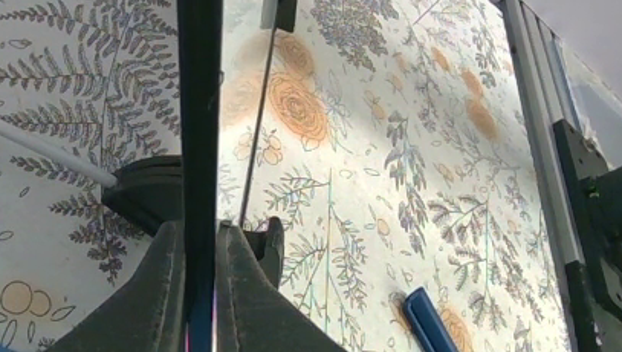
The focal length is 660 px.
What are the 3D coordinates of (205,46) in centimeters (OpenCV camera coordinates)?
(-1.6, -2.0, 9.7)

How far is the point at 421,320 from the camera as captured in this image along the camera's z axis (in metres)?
0.340

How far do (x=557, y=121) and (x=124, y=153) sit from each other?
1.628 ft

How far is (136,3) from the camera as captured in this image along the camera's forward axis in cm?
31.0

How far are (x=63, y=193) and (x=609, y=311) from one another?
0.412 metres

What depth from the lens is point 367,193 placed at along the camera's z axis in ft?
1.229

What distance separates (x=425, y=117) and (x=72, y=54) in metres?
0.280

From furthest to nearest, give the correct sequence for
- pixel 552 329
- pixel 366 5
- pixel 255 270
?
pixel 366 5 > pixel 552 329 > pixel 255 270

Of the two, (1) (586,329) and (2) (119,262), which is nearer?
(2) (119,262)

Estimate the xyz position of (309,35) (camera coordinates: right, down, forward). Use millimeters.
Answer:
(-2, -89, 420)

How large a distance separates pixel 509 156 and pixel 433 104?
0.093 meters

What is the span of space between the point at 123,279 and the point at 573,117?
59.9 cm

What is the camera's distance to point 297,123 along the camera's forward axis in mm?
361

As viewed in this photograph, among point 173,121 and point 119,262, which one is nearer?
point 119,262

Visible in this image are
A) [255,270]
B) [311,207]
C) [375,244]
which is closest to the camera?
[255,270]

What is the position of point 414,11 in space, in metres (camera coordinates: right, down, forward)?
(0.085, -0.140, 0.569)

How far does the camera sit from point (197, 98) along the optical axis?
0.339ft

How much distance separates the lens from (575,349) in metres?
0.455

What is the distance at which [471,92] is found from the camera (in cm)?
56.6

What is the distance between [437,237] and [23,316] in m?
0.264

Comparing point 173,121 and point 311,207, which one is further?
point 311,207

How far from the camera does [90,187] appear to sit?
0.782ft

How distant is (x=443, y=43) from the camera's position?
0.583 metres
